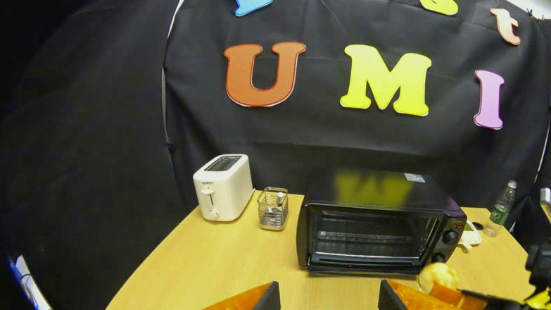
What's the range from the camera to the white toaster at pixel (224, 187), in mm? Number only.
571

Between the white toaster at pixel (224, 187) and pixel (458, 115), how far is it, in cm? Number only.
83.7

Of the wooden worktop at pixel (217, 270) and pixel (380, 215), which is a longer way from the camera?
wooden worktop at pixel (217, 270)

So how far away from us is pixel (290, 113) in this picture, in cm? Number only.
79.2

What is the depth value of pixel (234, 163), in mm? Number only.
670

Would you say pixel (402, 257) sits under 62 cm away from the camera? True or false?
True

